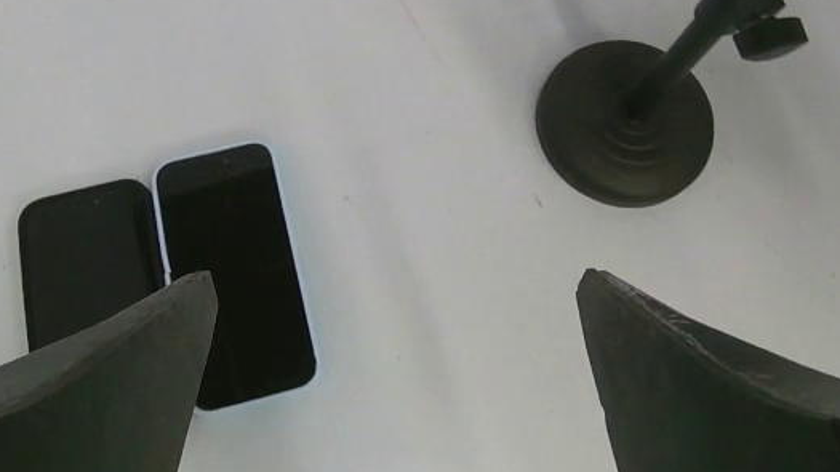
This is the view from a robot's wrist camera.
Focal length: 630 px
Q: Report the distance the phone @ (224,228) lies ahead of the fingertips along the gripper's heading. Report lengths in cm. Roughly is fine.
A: 14 cm
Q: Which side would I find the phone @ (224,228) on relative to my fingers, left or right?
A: left
